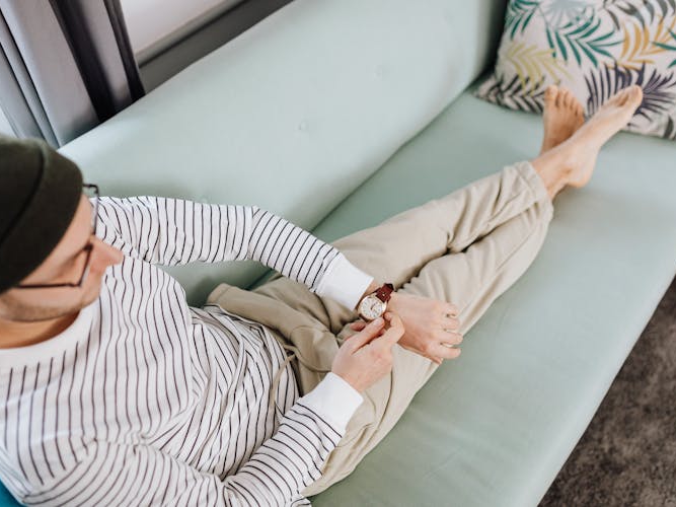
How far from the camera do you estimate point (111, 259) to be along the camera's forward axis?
0.75 m

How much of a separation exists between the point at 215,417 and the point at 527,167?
85 centimetres

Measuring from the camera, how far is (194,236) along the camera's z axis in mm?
1038

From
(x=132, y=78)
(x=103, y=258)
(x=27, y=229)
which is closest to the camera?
(x=27, y=229)

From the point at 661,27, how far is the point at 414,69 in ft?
1.93

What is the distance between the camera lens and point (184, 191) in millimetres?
1172

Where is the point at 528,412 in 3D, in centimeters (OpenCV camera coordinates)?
(36, 30, 112)

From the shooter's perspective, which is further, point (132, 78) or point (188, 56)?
point (188, 56)

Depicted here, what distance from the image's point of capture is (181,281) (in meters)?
1.19

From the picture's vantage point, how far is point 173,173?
1152mm

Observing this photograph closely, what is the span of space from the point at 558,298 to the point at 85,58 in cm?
107

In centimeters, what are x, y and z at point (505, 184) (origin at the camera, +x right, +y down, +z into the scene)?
(37, -15, 131)

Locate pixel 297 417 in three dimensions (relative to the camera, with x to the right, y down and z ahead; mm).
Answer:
(-64, 257, 944)

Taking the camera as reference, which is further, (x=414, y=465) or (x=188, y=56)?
(x=188, y=56)

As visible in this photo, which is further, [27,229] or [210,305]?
[210,305]

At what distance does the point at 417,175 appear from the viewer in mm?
1575

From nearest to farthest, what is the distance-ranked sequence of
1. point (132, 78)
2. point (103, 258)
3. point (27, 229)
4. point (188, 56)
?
point (27, 229) < point (103, 258) < point (132, 78) < point (188, 56)

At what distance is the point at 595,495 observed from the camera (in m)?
1.39

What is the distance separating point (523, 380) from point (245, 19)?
48.7 inches

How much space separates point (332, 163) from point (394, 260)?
34cm

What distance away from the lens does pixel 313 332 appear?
1.11m

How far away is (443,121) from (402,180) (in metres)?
0.27

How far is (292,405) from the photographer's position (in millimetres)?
1067
